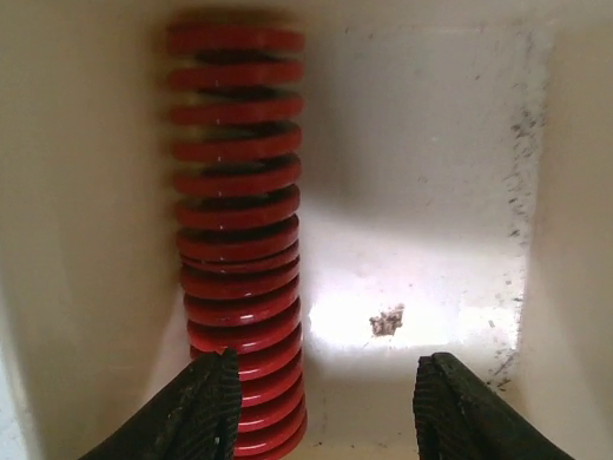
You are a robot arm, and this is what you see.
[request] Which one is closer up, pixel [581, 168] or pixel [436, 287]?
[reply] pixel [581, 168]
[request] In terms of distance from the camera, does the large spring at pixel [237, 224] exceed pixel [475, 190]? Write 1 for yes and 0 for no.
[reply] 0
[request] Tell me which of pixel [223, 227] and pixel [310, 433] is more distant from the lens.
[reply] pixel [310, 433]
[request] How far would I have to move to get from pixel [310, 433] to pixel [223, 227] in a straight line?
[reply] ~3.4 inches
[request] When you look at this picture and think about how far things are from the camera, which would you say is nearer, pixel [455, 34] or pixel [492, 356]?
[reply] pixel [455, 34]
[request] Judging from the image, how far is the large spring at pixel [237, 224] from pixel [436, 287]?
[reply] ~2.6 inches
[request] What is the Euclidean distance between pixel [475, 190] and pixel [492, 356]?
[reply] ~2.1 inches
